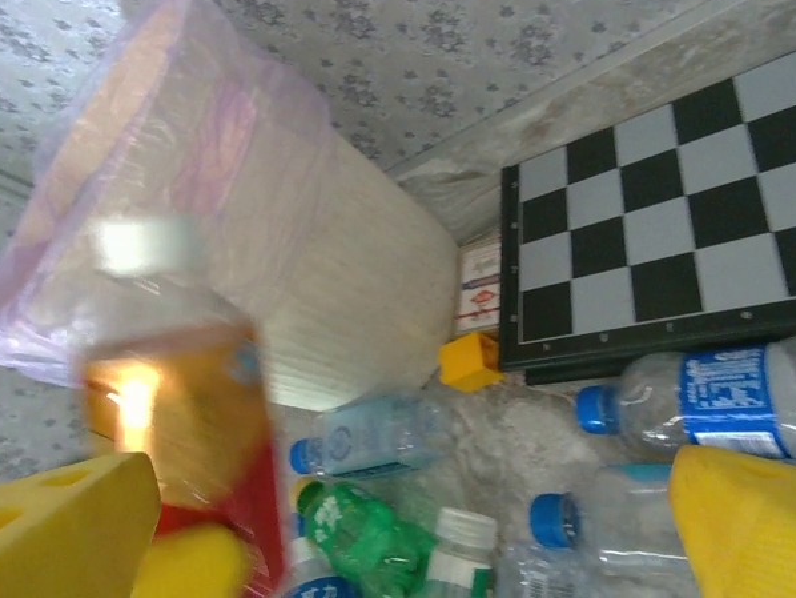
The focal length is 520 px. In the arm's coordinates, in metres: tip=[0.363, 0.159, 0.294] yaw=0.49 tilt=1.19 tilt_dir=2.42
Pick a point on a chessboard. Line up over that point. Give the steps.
Chessboard: at (675, 228)
Spot straight below the gripper: (754, 568)
Gap right in the picture ~ 0.024 m (measured parallel to the ground, though from here the point appears left of the landing spot)
Gap up in the picture ~ 0.185 m
Picture right, in the arm's axes = (cos(yaw), sin(yaw)) = (cos(0.49), sin(0.49)) = (0.882, 0.471)
Picture up, in the arm's axes = (-sin(yaw), cos(yaw)) = (-0.471, 0.882)
Move = gap right * picture right + gap up * picture up = 0.024 * (0.882, 0.471) + 0.185 * (-0.471, 0.882) = (-0.066, 0.174) m
Goal = tip + move = (0.363, 0.159) + (-0.066, 0.174) = (0.297, 0.333) m
Length of the move = sqrt((-0.066)**2 + 0.174**2) = 0.186 m
Lined up before moving (within 0.02 m)? 0.186 >= 0.02, so no
